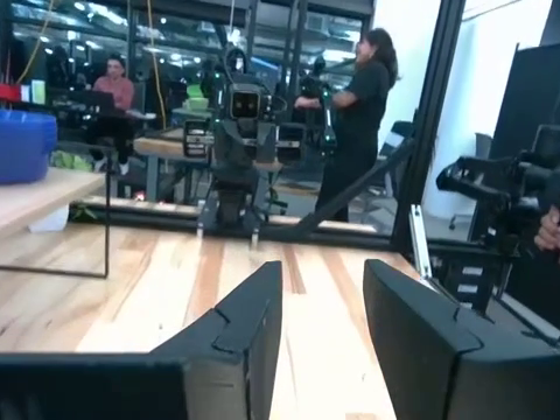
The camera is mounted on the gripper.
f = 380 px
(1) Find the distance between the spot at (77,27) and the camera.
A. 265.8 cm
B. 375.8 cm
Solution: B. 375.8 cm
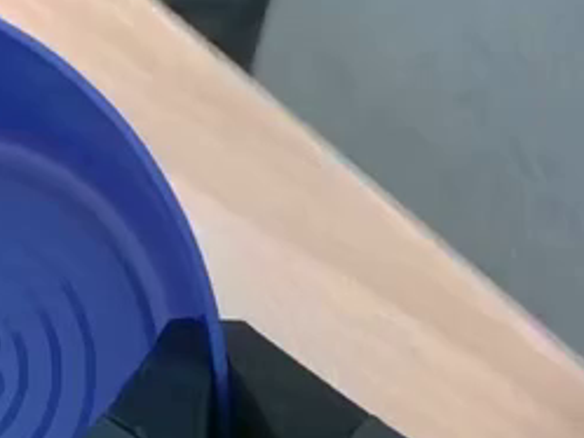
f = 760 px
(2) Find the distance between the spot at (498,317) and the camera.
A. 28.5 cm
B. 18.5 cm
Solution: B. 18.5 cm
